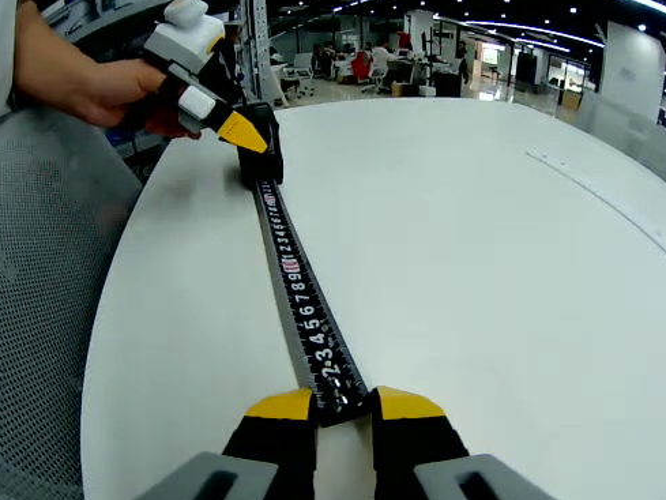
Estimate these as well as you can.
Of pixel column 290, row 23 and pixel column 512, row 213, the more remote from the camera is pixel column 290, row 23.
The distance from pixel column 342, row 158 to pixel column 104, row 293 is 12 inches.
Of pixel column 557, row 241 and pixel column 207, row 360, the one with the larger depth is pixel column 557, row 241.
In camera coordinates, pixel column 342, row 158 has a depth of 14 inches.
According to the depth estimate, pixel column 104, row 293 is 7 inches from the camera.
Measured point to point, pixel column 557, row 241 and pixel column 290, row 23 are 257 inches apart.
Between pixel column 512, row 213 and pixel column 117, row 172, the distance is 19 inches.
